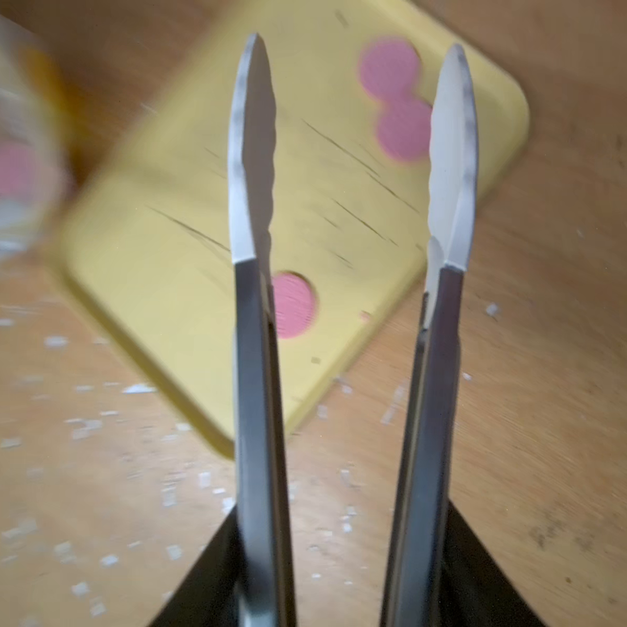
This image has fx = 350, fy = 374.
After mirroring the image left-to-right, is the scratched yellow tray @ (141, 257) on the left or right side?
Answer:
Right.
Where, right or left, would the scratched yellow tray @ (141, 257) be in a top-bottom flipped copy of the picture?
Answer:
Left.
